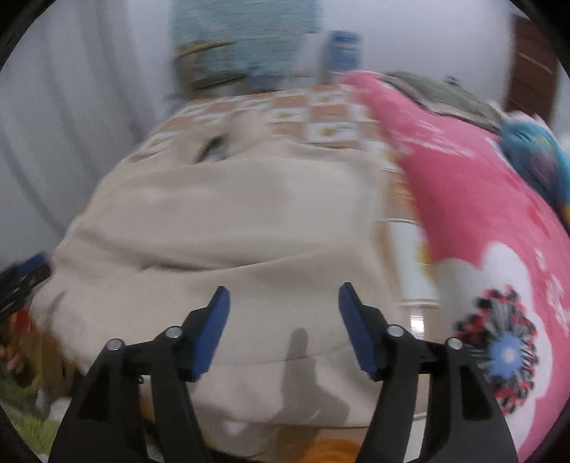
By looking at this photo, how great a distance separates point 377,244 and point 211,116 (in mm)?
516

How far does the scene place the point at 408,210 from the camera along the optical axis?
22.7 centimetres

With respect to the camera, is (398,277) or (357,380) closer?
(357,380)

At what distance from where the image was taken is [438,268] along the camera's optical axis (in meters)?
0.181

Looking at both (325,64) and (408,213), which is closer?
(408,213)

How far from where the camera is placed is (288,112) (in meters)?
0.458

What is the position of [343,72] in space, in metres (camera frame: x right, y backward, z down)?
(0.499, -1.384, -1.346)

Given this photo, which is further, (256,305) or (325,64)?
(325,64)

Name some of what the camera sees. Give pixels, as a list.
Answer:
- pink quilt [481, 214]

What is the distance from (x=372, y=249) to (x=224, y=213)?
0.528 feet

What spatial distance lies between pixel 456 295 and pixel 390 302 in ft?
0.239

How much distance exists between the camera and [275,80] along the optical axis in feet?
5.319

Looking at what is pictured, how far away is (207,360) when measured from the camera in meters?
0.072

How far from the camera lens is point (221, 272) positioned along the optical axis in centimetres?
19.2

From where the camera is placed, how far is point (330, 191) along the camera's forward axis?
0.240 meters

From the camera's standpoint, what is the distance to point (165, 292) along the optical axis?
18.8cm

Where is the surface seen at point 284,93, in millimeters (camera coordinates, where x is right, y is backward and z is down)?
(7, -562, -432)

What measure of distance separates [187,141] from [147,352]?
359 mm
